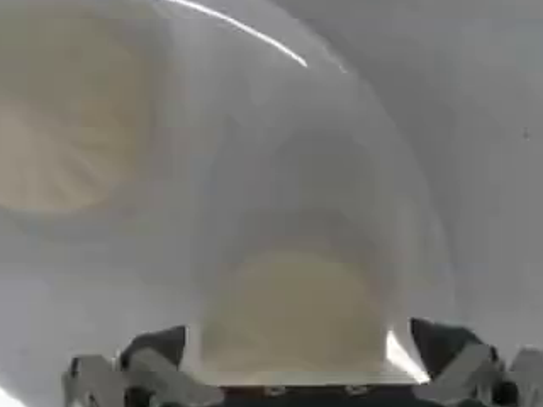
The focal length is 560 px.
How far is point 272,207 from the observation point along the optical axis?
0.789ft

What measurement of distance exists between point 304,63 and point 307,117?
0.023 metres

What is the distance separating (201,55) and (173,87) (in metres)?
0.017

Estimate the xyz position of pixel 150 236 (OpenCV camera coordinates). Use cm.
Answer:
(-5.0, 1.4, 23.1)

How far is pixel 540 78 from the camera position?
271 millimetres

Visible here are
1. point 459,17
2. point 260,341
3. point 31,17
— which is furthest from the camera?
point 459,17

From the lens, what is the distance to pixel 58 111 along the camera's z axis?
22.0 centimetres

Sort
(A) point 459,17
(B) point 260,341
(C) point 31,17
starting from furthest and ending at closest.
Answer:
(A) point 459,17 > (B) point 260,341 > (C) point 31,17

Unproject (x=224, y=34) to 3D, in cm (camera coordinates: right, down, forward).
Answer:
(-1.9, -6.8, 22.3)

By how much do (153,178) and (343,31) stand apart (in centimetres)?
10.9

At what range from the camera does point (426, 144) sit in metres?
0.260

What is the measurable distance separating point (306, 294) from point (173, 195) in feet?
0.233

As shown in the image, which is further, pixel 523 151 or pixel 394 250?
pixel 523 151

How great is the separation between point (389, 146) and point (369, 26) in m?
0.061

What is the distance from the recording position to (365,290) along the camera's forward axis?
24.4cm

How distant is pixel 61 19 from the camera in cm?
21.1

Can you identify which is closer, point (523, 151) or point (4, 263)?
point (4, 263)

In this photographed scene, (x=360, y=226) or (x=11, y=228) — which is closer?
(x=11, y=228)

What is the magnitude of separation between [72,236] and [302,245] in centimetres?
9.6

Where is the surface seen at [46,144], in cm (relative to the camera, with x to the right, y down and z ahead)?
(-9.0, -2.3, 22.1)

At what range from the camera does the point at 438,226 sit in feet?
0.789

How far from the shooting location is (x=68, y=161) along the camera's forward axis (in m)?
0.223

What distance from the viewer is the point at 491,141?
10.50 inches
